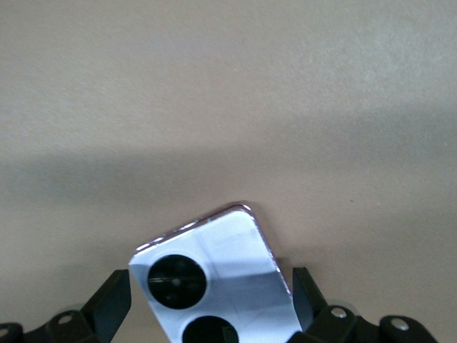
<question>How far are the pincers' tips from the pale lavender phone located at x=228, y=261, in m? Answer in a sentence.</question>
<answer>Distance is 0.025 m.</answer>
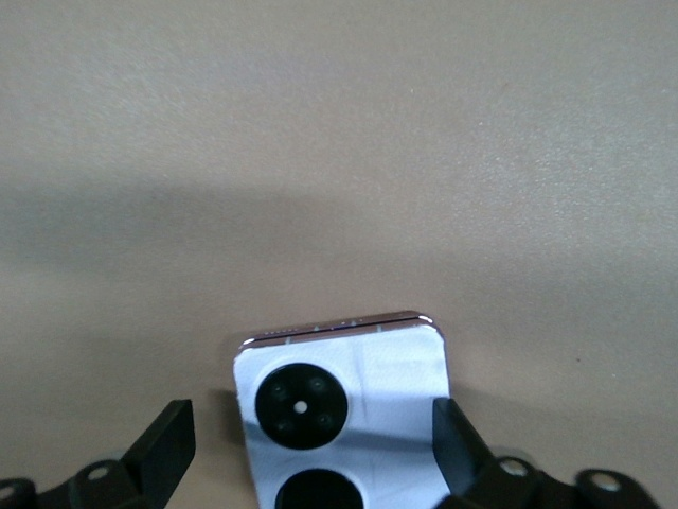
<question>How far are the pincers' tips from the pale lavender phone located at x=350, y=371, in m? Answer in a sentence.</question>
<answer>Distance is 0.034 m.</answer>
